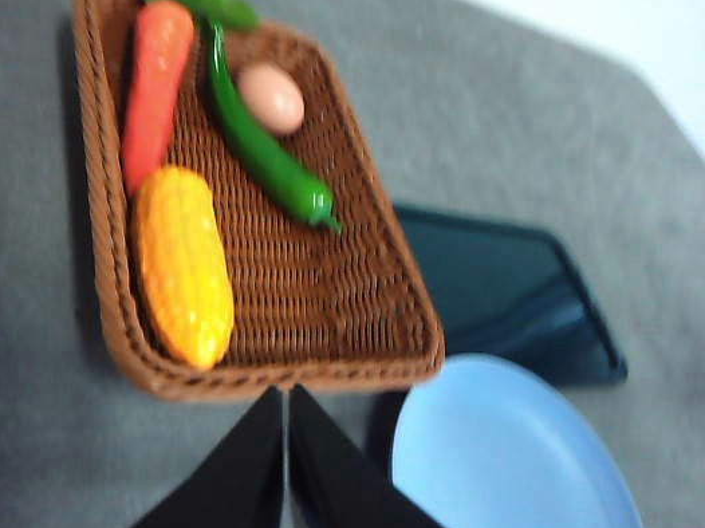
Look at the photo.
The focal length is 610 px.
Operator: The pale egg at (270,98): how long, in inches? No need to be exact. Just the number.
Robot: 2
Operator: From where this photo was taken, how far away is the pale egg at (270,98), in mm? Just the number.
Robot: 443
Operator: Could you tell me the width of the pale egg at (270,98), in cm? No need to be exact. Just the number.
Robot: 4
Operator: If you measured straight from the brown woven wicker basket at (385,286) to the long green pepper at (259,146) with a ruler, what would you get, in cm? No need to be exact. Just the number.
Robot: 13
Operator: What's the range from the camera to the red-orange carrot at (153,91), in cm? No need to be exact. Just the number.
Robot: 37
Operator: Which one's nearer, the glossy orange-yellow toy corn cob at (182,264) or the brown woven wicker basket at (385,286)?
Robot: glossy orange-yellow toy corn cob
